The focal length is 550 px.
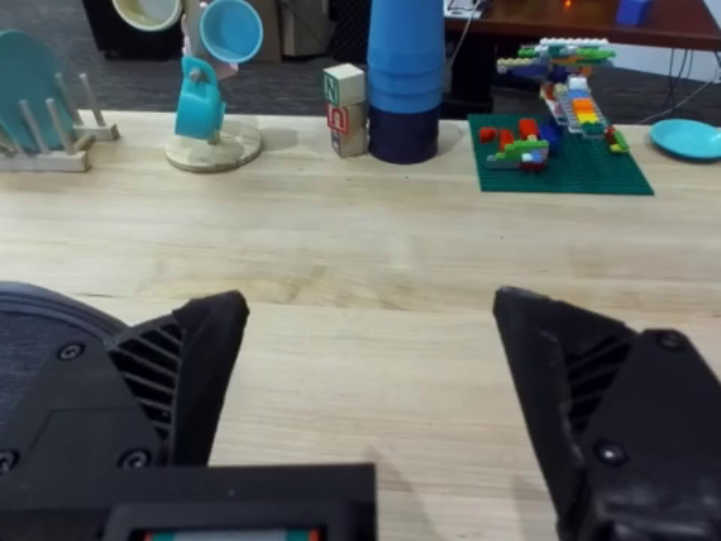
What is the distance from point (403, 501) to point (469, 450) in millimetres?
49

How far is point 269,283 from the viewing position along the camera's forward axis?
16.76 inches

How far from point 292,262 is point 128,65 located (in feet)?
10.52

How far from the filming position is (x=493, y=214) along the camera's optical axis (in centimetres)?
49.1

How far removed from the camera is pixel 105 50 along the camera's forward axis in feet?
10.42

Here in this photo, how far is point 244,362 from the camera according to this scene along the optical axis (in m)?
0.37

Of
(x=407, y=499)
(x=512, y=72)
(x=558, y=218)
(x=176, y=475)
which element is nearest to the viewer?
(x=176, y=475)

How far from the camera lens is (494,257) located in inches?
17.51

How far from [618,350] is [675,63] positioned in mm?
3164

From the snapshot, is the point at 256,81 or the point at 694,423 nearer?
the point at 694,423

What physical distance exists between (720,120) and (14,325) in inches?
110.55

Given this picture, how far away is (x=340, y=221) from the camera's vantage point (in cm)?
48.6

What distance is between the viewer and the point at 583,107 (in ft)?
1.61

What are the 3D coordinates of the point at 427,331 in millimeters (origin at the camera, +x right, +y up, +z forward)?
(47, -43, 386)

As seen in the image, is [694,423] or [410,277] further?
[410,277]

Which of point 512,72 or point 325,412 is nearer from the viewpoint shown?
point 325,412

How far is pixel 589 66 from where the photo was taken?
0.52 m

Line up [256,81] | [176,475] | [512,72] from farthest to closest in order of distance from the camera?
[256,81] > [512,72] > [176,475]

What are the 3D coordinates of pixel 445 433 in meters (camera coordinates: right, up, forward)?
(0.050, -0.096, 0.324)

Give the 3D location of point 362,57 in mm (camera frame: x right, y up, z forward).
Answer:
(13, 1204, 3087)

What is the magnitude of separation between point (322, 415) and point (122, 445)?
230mm

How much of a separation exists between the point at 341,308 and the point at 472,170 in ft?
0.76

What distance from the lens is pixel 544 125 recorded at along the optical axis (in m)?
0.57
